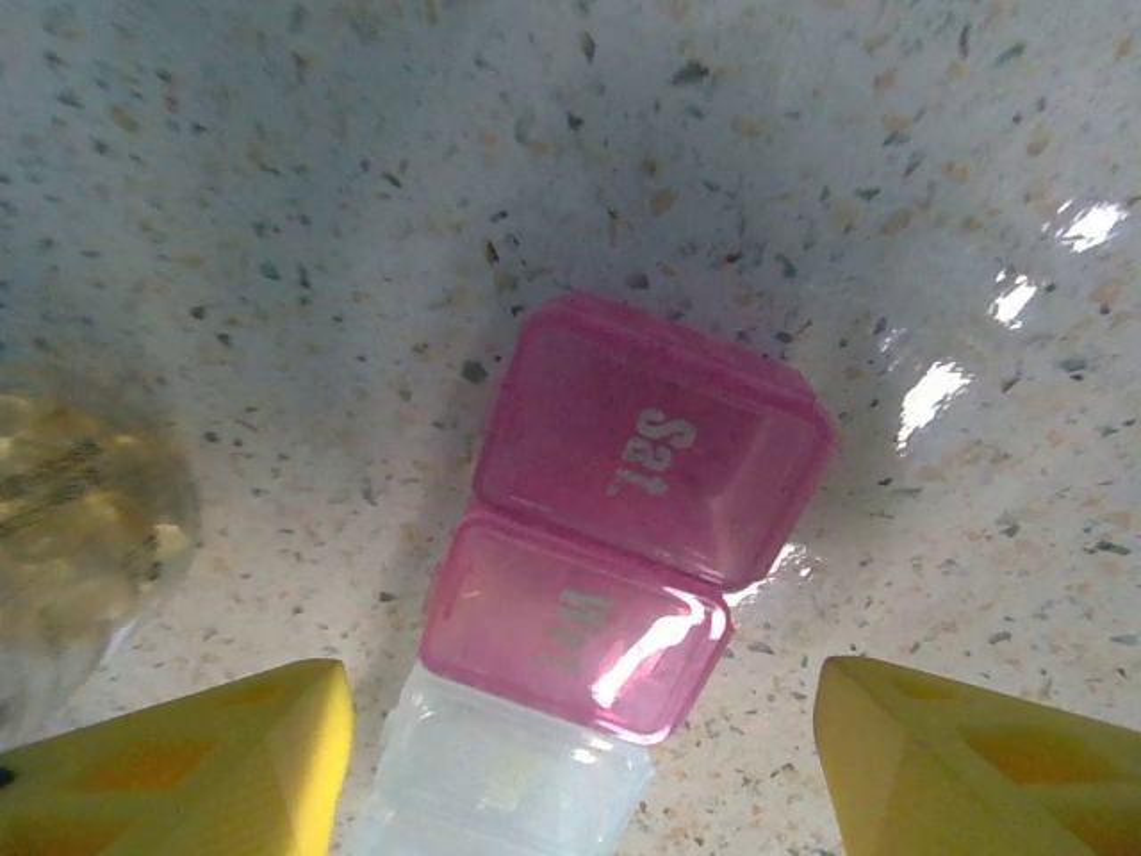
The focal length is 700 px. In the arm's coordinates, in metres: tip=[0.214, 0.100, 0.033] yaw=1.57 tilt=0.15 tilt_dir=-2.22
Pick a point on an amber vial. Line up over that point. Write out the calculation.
Amber vial: at (72, 518)
Spot straight below the gripper: (587, 670)
Gap right in the image ≈ -0.074 m
Gap up in the image ≈ 0.020 m
Image right, in the arm's axes = (cos(yaw), sin(yaw)) = (cos(1.57), sin(1.57)) = (0.001, 1.000)
Image up, in the arm's axes = (-sin(yaw), cos(yaw)) = (-1.000, 0.001)
Move = gap right * image right + gap up * image up = -0.074 * (0.001, 1.000) + 0.020 * (-1.000, 0.001) = (-0.020, -0.074) m
Goal = tip + move = (0.214, 0.100) + (-0.020, -0.074) = (0.194, 0.026) m
Distance to move = sqrt((-0.020)^2 + (-0.074)^2) = 0.077 m
Lined up before moving (within 0.02 m)? 0.077 >= 0.02, so no
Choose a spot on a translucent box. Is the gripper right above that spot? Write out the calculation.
Translucent box: at (607, 571)
Spot straight below the gripper: (587, 670)
Gap right in the image ≈ 0.003 m
Gap up in the image ≈ 0.016 m
Image right, in the arm's axes = (cos(yaw), sin(yaw)) = (cos(1.57), sin(1.57)) = (0.001, 1.000)
Image up, in the arm's axes = (-sin(yaw), cos(yaw)) = (-1.000, 0.001)
Move = gap right * image right + gap up * image up = 0.003 * (0.001, 1.000) + 0.016 * (-1.000, 0.001) = (-0.016, 0.003) m
Goal = tip + move = (0.214, 0.100) + (-0.016, 0.003) = (0.198, 0.103) m
Distance to move = sqrt((-0.016)^2 + 0.003^2) = 0.016 m
Lined up (within 0.02 m)? 0.016 < 0.02, so yes
